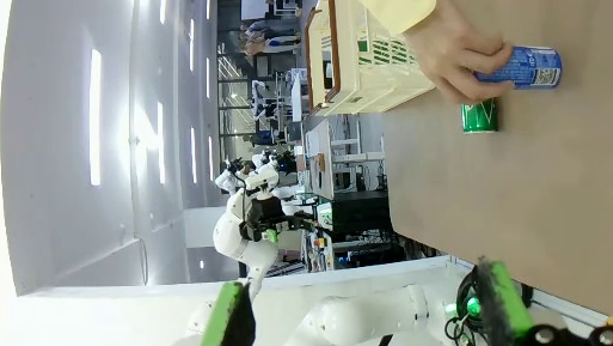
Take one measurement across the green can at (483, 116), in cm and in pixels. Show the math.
Real span ≈ 5.5 cm
Edge pixels: (461, 118), (497, 115)
Span in the image = √((497 - 461)² + (118 - 115)²) = 36 px
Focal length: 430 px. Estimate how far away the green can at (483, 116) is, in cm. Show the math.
Distance from the camera = focal length · real span / span in the image = 430 · 5.5 / 36 = 65.7 cm
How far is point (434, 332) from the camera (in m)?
0.981
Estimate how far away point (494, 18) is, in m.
0.615
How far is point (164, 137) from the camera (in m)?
4.305
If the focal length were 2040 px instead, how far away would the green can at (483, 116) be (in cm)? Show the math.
Distance from the camera = focal length · real span / span in the image = 2040 · 5.5 / 36 = 311.7 cm
